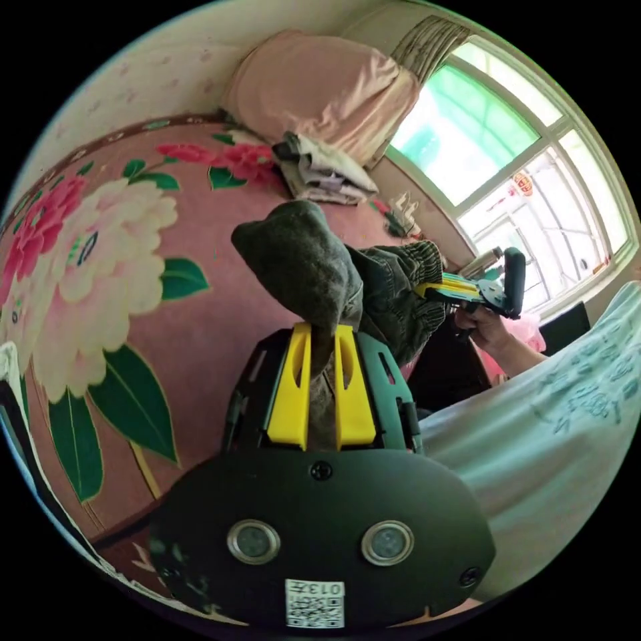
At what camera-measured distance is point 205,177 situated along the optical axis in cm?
41.5

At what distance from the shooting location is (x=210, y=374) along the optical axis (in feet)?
0.85

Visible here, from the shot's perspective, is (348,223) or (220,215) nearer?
(220,215)

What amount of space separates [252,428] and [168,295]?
0.34 meters

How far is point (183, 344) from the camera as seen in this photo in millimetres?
253

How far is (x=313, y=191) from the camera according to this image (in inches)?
22.34

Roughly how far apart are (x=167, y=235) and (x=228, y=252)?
0.15 m

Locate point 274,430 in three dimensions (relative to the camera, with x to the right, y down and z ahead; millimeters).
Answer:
(-18, 39, 62)

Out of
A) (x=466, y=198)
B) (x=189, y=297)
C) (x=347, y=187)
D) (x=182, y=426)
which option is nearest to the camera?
(x=182, y=426)

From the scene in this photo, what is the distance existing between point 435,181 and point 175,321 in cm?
169.0

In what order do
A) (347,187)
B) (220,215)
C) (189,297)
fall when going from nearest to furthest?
(189,297) → (220,215) → (347,187)

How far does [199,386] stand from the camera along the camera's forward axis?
0.24m

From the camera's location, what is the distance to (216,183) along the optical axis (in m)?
0.43

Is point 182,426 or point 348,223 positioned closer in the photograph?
point 182,426

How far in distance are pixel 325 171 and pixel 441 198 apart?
1.09 metres

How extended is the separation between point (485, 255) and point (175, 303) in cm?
154.6

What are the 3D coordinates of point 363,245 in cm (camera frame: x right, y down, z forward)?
(15.0, -29.8, 65.1)

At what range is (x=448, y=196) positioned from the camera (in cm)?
100.7

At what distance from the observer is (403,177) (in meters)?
0.99

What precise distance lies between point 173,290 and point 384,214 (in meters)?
1.08

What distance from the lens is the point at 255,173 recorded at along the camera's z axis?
54.2cm

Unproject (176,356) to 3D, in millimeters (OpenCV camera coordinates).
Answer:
(-232, 50, 240)
